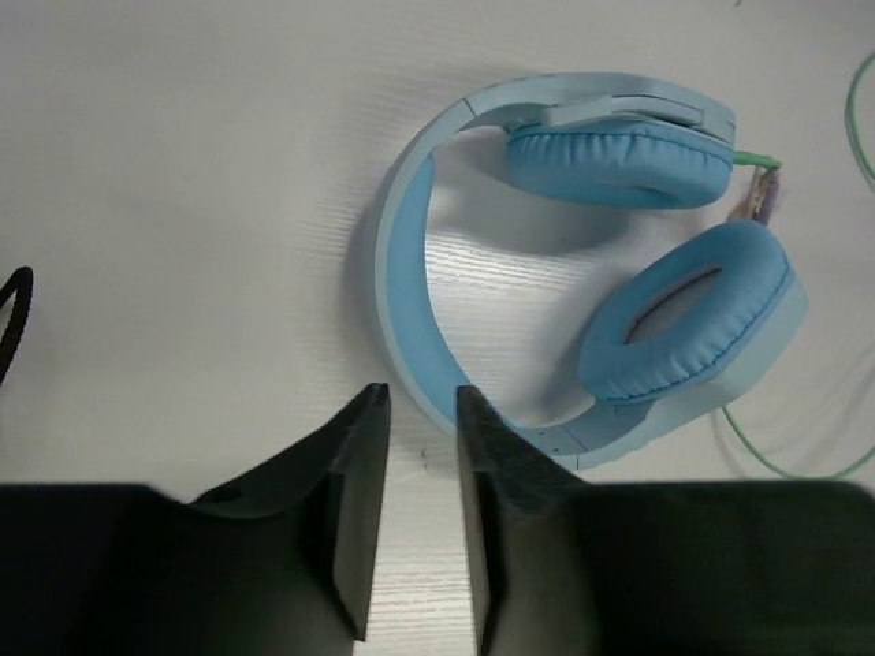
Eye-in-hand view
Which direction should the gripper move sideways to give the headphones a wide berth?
left
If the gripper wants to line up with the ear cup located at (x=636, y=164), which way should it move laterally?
right
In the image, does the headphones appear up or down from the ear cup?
down
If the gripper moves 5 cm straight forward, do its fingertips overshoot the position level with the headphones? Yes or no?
no
